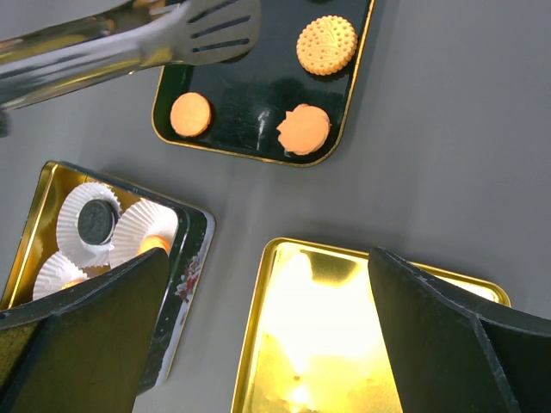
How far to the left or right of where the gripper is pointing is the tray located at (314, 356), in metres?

right by 0.035 metres

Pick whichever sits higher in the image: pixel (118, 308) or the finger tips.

the finger tips

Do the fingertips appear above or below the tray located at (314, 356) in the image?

above

